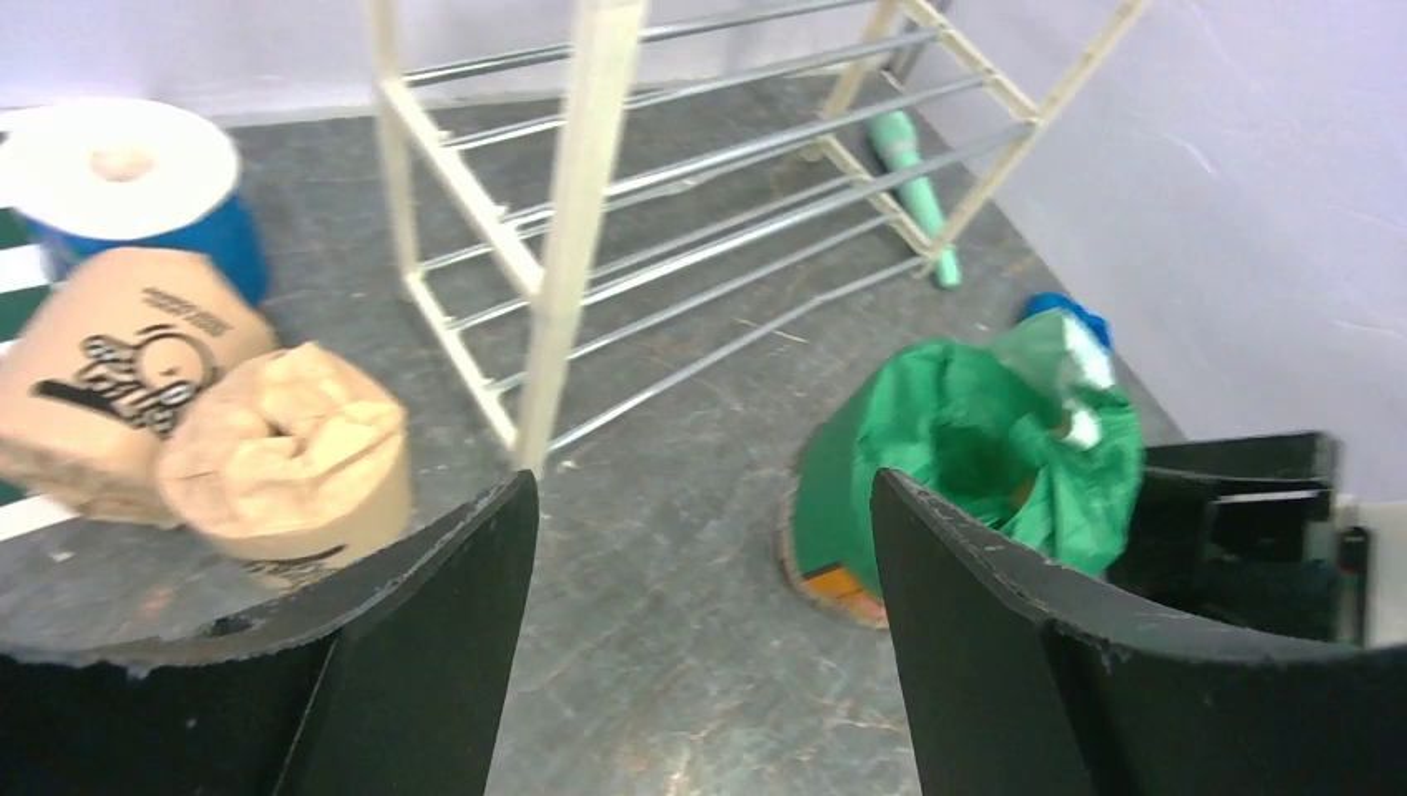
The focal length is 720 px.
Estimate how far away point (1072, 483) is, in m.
0.254
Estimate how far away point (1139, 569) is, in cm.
31.2
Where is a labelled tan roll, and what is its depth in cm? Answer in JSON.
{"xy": [281, 465], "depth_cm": 32.2}
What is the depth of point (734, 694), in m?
0.462
